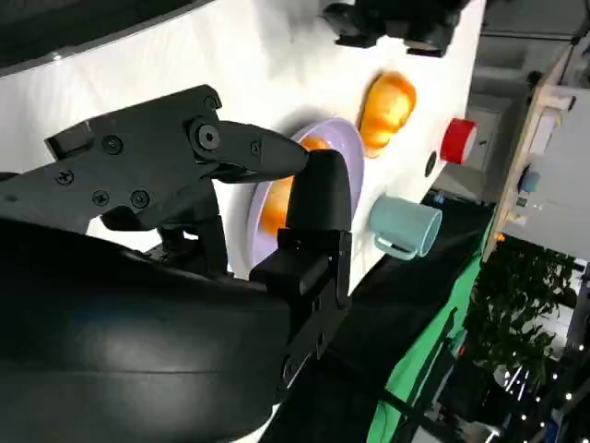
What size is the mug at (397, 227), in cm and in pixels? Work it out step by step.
True size ~ 10.8 cm
Edges: (369, 219), (434, 238)
Apparent size = sqrt((434 - 369)**2 + (238 - 219)**2) = 68 px
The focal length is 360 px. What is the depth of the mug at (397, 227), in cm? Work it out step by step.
Distance = focal length * true size / apparent size = 360 * 10.8 / 68 = 57.2 cm
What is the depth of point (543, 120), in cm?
187.2
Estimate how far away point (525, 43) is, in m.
2.003
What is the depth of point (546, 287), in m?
3.868
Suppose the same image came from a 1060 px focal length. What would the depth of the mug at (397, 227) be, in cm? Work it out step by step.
Distance = focal length * true size / apparent size = 1060 * 10.8 / 68 = 168.4 cm
